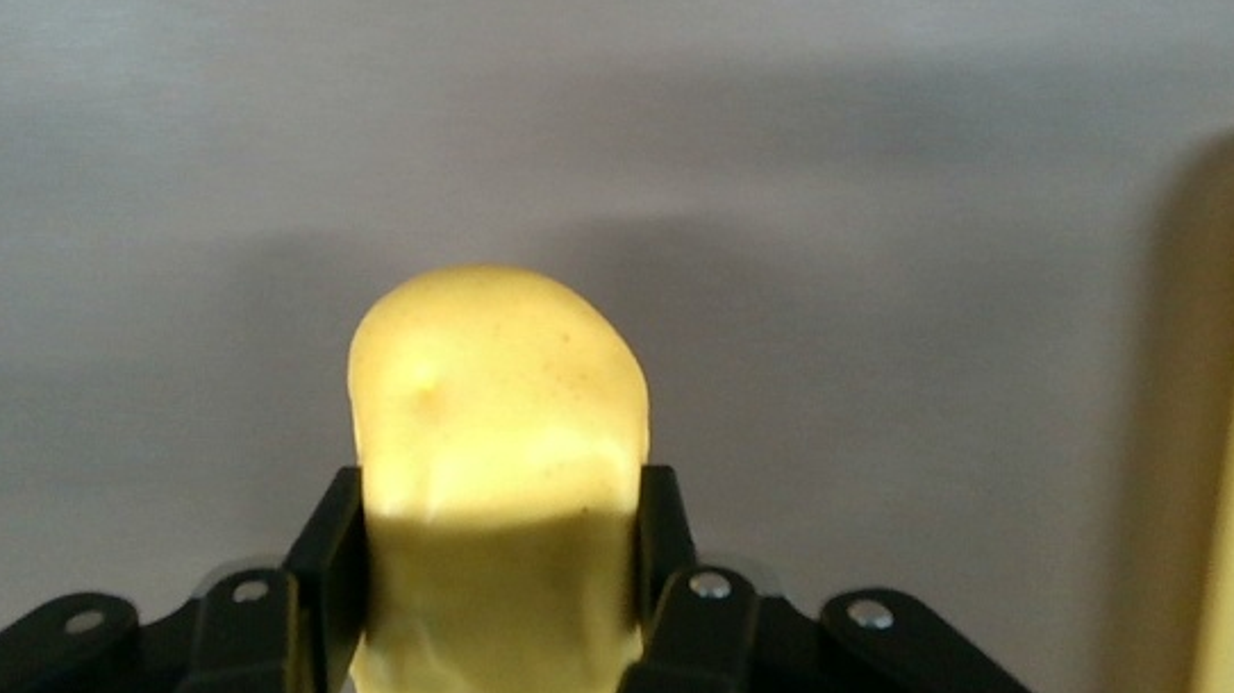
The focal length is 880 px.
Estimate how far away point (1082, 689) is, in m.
0.280
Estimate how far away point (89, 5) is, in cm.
23.5
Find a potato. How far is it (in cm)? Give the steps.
Position in the image: (501, 485)
Endpoints: (364, 510), (637, 510)
Size in the image = 637 − 364 = 273 px
Real size ≈ 4.3 cm
Distance = focal length × real size / size in the image = 880 × 4.3 / 273 = 13.9 cm
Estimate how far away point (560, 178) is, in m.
0.247
